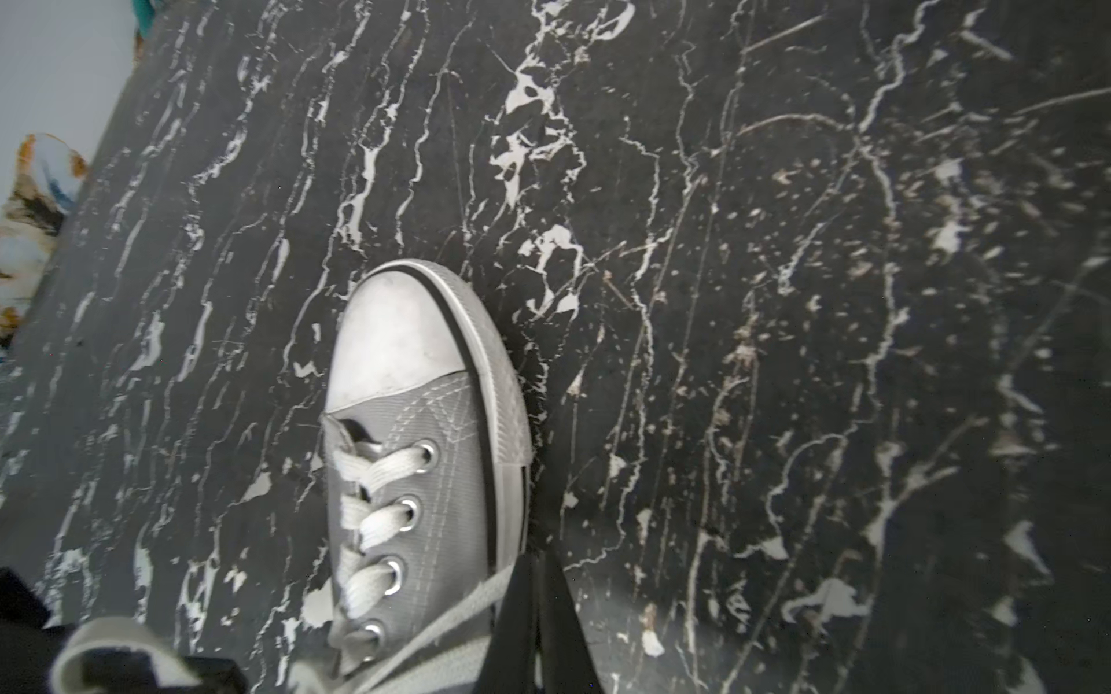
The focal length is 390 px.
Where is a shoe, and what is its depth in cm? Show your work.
Pixel: (422, 420)
Edge pixels: (327, 472), (527, 496)
Span in the image = √((527 − 327)² + (496 − 472)²) = 201 px
Actual span ≈ 7.2 cm
Depth = focal length × actual span ÷ span in the image = 390 × 7.2 ÷ 201 = 14.0 cm
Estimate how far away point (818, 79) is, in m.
0.151
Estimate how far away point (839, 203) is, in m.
0.139
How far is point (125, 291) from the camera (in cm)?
30.9
